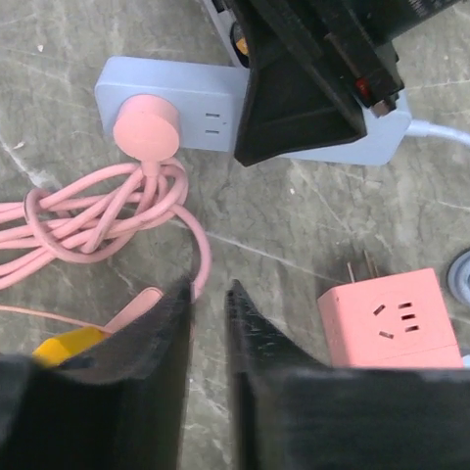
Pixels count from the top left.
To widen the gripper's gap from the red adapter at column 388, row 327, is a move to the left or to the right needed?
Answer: Left.
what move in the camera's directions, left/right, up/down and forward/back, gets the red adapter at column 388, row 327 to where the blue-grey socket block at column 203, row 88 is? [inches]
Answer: Left 3.9 inches; up 5.0 inches; back 0.3 inches.
